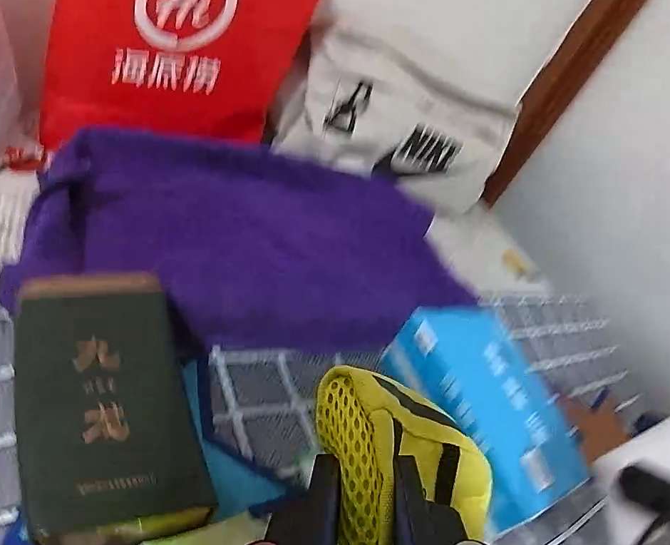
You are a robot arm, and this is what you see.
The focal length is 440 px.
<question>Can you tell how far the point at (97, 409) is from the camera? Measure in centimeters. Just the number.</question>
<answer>14.8</answer>
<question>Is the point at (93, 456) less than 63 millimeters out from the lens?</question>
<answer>no</answer>
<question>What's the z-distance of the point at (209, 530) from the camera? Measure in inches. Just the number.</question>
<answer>6.4</answer>
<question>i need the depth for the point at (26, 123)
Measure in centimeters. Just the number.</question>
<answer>33.0</answer>
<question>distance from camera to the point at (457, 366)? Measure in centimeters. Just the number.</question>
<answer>26.9</answer>
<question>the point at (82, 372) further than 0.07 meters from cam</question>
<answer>yes</answer>
